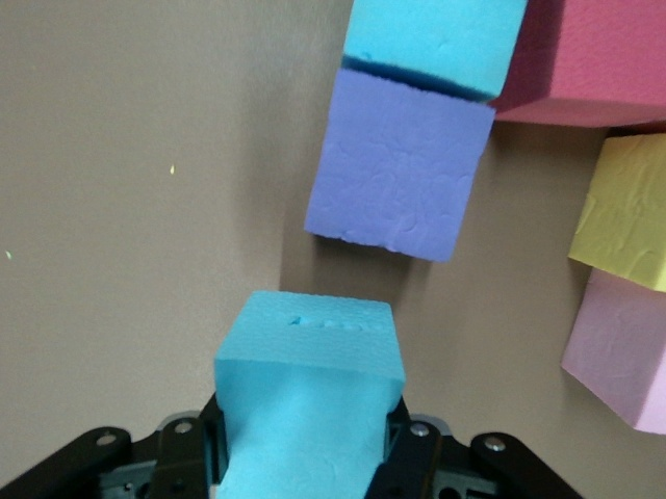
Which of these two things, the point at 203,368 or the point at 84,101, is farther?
the point at 203,368

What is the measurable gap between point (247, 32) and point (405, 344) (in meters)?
0.177

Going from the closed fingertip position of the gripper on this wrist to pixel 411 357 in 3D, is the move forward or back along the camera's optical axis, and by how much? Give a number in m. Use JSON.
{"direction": "forward", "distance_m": 0.062}

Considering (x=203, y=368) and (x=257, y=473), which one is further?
(x=203, y=368)

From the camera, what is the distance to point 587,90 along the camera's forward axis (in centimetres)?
14.5

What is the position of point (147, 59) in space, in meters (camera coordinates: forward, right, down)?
(0.188, -0.089, -0.091)

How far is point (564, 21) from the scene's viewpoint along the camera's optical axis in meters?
0.141

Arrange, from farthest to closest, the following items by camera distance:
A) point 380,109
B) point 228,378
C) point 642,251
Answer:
point 642,251
point 380,109
point 228,378

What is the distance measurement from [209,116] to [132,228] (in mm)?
69

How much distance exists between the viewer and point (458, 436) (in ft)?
0.783

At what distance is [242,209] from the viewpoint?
20.5cm

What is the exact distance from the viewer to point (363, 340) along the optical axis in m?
0.138

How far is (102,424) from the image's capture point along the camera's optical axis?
0.753 ft

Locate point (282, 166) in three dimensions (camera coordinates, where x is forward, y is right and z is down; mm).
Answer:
(201, -27, -43)

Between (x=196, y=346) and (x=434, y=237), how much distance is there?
0.474 feet

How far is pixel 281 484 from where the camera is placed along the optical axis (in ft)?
0.428

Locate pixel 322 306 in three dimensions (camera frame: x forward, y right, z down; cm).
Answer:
(16.0, -0.6, 2.1)

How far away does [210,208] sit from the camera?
204 millimetres

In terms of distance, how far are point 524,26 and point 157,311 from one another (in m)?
0.218

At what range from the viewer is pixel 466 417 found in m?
0.236

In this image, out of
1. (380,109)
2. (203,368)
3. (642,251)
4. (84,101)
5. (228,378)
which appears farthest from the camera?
(203,368)

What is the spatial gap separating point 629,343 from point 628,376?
0.050 feet

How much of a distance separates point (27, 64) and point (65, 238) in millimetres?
83

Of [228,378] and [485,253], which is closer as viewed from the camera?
[228,378]

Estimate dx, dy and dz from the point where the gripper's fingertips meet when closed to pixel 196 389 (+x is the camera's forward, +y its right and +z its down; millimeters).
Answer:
(62, -69, 14)

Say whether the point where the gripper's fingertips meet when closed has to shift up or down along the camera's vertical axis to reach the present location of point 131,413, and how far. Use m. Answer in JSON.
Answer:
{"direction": "down", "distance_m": 0.029}

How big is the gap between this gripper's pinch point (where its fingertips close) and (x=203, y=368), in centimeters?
8.7
